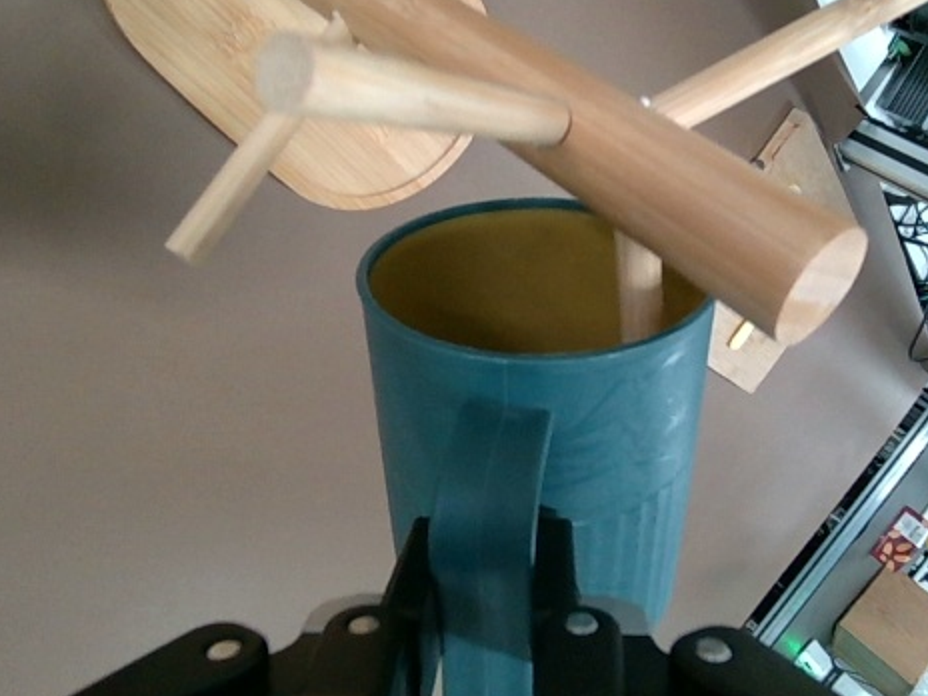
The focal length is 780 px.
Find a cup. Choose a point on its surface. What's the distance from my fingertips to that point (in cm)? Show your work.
Where the fingertips would meet: at (489, 561), depth ≈ 16.4 cm
Cup: at (517, 405), depth ≈ 14.2 cm
Ahead = object depth − fingertip depth = 14.2 − 16.4 = -2.2 cm
Right of the fingertips ≈ 0.6 cm
Down from the fingertips ≈ -3.7 cm
Distance = √(ahead² + right² + down²) = √((-2.2)² + 0.6² + (-3.7)²) = 4.3 cm
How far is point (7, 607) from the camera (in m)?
0.409
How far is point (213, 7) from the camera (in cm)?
31.9
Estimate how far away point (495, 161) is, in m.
0.479
